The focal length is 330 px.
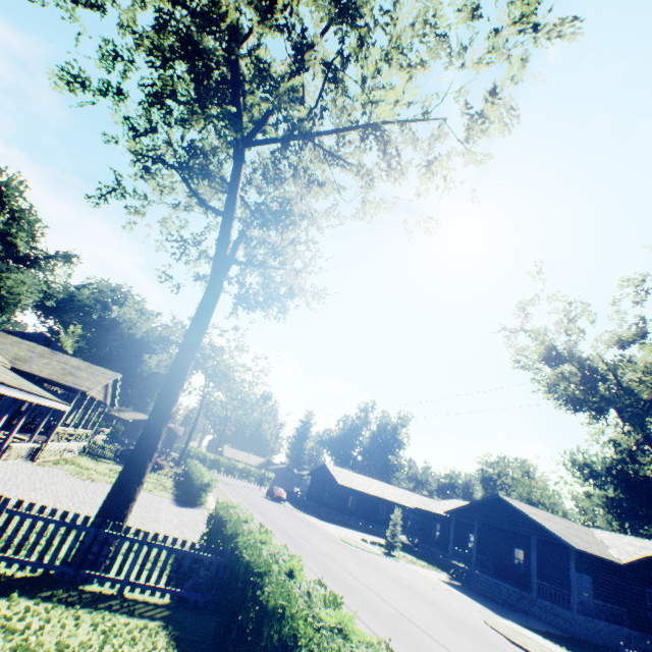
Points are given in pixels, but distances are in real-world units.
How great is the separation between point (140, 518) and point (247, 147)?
52.3 feet

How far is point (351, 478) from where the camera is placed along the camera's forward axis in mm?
47562

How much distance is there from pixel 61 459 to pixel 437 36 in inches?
1208

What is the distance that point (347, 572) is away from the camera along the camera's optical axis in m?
16.7

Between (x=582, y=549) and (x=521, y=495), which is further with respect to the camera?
(x=521, y=495)

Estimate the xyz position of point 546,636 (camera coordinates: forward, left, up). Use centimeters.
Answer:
(1650, -1116, -1570)

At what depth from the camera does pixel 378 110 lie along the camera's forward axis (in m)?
9.30

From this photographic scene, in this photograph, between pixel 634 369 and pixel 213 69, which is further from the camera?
pixel 634 369

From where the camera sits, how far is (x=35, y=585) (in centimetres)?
662

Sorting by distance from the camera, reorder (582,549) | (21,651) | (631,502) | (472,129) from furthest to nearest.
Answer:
(631,502), (582,549), (472,129), (21,651)

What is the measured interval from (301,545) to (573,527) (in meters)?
21.6

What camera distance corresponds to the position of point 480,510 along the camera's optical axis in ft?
87.8

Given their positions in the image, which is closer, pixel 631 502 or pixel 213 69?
pixel 213 69

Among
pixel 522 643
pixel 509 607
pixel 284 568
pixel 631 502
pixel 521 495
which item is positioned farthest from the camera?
pixel 521 495

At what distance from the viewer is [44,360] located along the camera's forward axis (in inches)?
882

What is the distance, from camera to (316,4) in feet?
30.7

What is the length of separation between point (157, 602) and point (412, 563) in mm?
25710

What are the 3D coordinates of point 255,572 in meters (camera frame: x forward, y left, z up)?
(6.65, 1.44, -5.02)

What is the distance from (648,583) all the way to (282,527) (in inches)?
990

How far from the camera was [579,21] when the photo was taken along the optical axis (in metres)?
9.45

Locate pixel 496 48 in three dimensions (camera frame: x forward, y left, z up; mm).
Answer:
(10273, -5378, 8748)

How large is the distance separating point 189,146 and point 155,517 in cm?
1710

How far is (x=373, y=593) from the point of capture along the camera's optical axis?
14.2m
